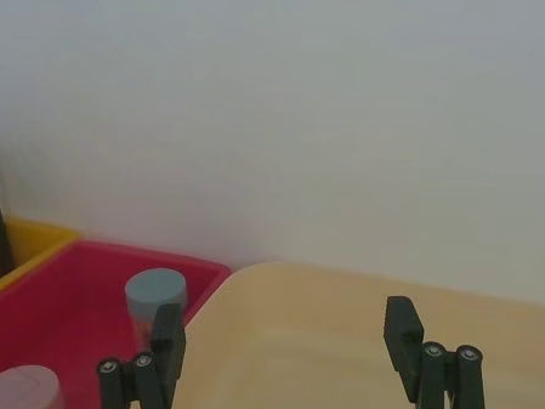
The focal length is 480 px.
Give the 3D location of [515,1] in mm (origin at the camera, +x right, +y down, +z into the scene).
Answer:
(159, -133, 318)

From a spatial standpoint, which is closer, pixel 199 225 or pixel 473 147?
pixel 473 147

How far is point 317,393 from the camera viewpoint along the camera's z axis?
0.393 metres

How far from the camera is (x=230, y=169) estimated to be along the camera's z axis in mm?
432

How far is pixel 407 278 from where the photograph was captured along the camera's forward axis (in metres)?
0.421

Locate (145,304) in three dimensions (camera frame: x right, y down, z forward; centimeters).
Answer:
(-10.0, 7.8, 36.9)

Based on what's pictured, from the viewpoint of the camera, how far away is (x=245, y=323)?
1.434 ft

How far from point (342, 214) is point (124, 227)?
230mm

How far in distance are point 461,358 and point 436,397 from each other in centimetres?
1.6

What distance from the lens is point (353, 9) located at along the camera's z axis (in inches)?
13.84

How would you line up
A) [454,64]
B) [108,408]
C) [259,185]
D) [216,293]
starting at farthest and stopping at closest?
1. [259,185]
2. [216,293]
3. [454,64]
4. [108,408]

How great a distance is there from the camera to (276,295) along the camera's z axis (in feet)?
1.452

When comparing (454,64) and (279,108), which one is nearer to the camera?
(454,64)

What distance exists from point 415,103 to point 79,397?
35.5 cm

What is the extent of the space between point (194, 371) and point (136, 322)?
2.48 inches

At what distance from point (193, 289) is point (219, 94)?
0.181 metres

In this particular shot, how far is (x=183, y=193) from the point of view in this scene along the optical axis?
45.7 centimetres

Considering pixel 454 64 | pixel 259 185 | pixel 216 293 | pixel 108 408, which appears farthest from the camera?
pixel 259 185

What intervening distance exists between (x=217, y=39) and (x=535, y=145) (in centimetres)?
25.5

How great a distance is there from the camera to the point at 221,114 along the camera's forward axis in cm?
41.4

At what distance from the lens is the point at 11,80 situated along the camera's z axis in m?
0.464

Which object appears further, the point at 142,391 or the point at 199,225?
the point at 199,225

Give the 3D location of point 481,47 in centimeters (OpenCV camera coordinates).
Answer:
(14.4, -10.8, 33.5)
